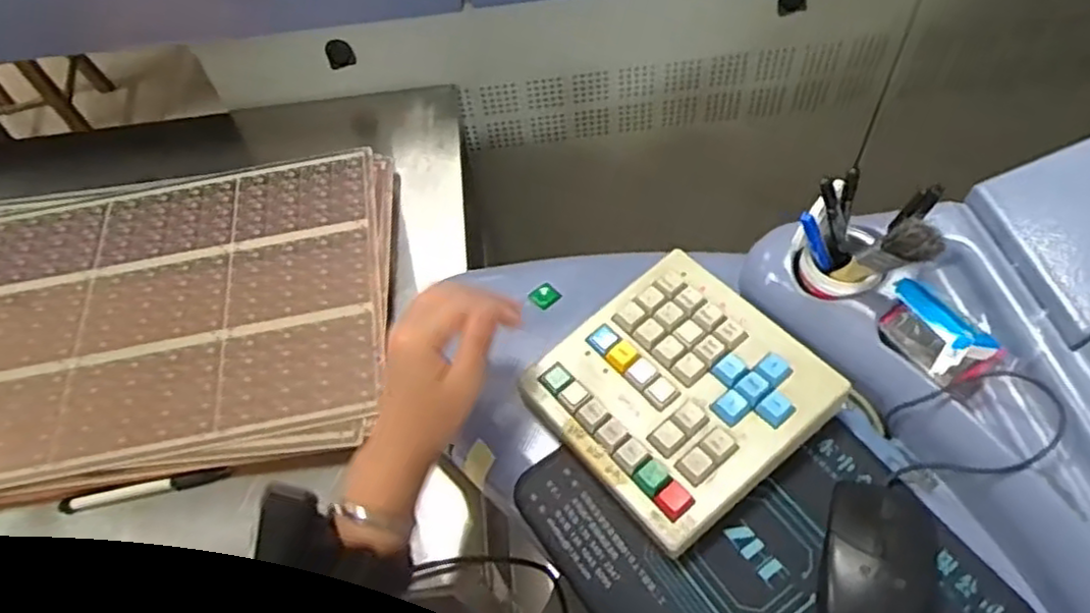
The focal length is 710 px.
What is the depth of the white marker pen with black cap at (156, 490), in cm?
61.1
